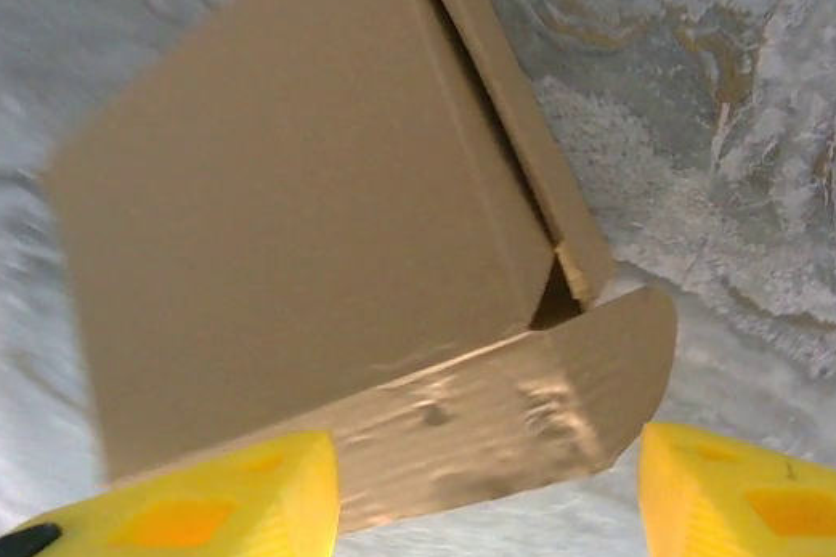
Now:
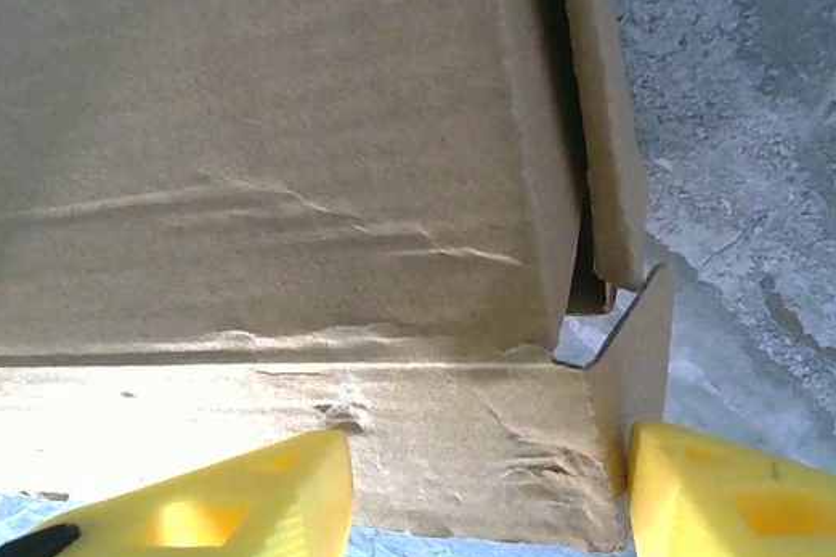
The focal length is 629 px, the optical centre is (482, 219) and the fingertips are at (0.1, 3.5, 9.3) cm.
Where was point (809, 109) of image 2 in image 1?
[705, 171]
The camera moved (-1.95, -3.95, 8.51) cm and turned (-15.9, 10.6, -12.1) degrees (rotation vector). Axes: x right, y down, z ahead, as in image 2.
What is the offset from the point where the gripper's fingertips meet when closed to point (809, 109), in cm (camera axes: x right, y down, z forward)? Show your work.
In image 1: (705, 171)
Lens distortion: small
Without the rotation = (705, 171) rotated by (15.9, -10.6, 12.1) degrees = (612, 32)
Shift in x = 612 - 809 = -197 px
Pixels from centre = 612 - 482 = 130 px
Depth = (focal length * move right - pixels from centre * move ahead) / shift = (629 * (-1.95) - 130 * 8.51) / (-197) = (-1226.55 - 1106.3) / (-197) = -2332.85 / (-197) = 11.8 cm
Right of the camera = (x - centre x) * depth / focal length = (809 - 482) * 11.8 / 629 = 6.1 cm
Down from the camera = (y - centre y) * depth / focal length = (109 - 219) * 11.8 / 629 = -2.1 cm
Offset = (right, down, depth) - fingertips = (6.1, -2.1, 11.8) - (0.1, 3.5, 9.3) = (6.0, -5.6, 2.5) cm
Between the fingers? no
